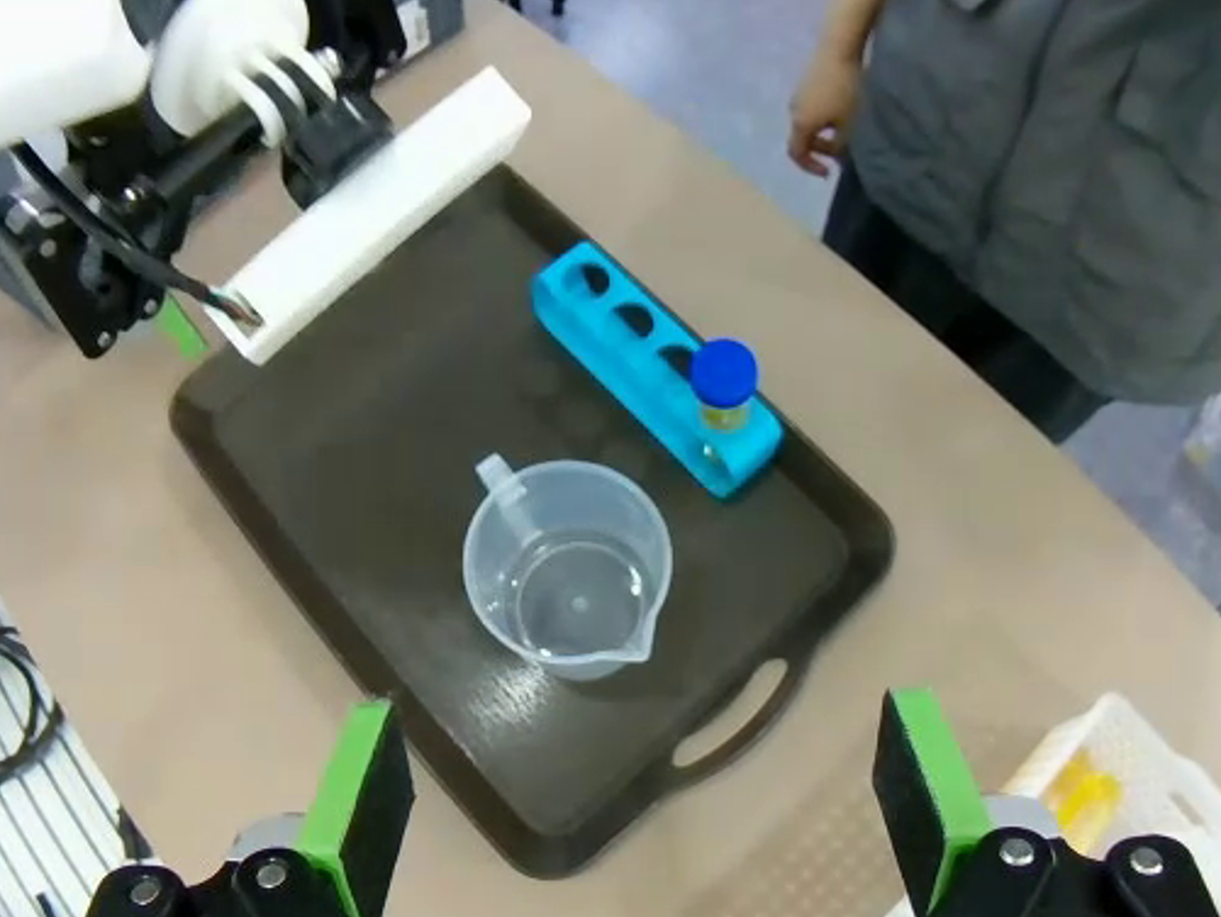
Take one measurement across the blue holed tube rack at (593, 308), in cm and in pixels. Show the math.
Real size ≈ 17.3 cm
Edges: (562, 256), (767, 461)
Apparent size = sqrt((767 - 562)^2 + (461 - 256)^2) = 290 px
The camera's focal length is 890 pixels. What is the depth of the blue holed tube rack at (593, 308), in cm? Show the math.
Depth = focal length * real size / apparent size = 890 * 17.3 / 290 = 53.1 cm
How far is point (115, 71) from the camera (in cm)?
12.1
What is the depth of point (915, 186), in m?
0.625
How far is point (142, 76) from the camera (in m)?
0.127
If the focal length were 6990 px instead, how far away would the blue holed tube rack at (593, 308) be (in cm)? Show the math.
Depth = focal length * real size / apparent size = 6990 * 17.3 / 290 = 417.0 cm
